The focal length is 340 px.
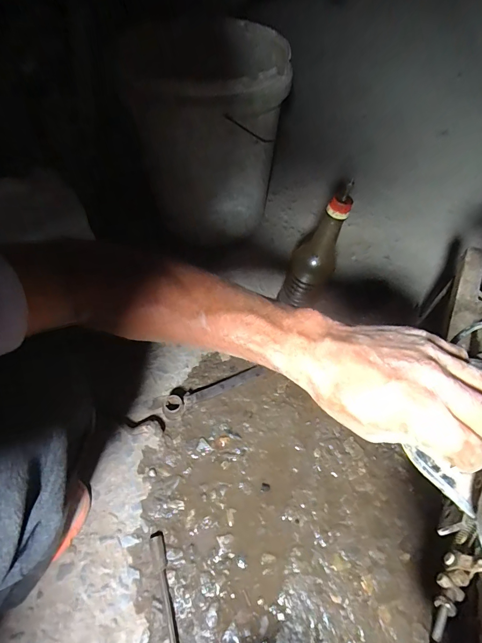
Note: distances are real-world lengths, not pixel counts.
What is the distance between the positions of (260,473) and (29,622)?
0.367 meters

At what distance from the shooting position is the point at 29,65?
53.6 cm

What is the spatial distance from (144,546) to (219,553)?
0.112 meters

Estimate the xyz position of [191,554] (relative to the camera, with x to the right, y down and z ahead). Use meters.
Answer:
(-0.072, 0.343, 0.507)

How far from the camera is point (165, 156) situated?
0.740 m

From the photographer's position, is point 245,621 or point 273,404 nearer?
point 245,621

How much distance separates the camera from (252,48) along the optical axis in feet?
2.571

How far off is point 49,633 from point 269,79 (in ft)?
2.975

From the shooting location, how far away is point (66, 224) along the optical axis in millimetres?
968

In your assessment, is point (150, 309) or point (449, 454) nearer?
point (449, 454)

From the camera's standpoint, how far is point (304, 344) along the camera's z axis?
0.837 ft

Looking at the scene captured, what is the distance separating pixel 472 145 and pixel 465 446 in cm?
164.3

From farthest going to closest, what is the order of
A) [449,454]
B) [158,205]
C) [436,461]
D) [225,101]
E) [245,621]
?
[158,205] → [225,101] → [245,621] → [436,461] → [449,454]

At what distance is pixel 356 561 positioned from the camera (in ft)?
1.652

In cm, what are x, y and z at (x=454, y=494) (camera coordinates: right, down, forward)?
(16.2, 13.1, 26.1)

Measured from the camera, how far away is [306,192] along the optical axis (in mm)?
1063

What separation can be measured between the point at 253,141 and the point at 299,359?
0.584 m

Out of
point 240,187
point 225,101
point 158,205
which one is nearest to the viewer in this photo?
point 225,101

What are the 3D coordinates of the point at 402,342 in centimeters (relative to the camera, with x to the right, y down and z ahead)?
(11.4, 1.5, 24.3)

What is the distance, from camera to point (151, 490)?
21.71 inches

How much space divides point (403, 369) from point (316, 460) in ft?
1.355

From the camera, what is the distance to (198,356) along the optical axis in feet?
2.244

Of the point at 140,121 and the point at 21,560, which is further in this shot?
the point at 140,121
